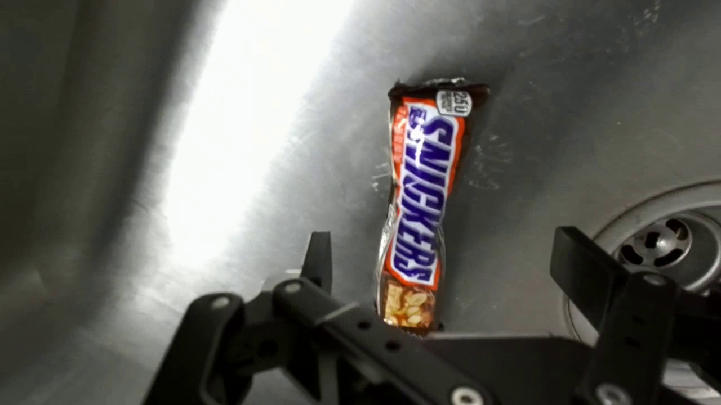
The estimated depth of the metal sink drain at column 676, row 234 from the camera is 0.193 metres.
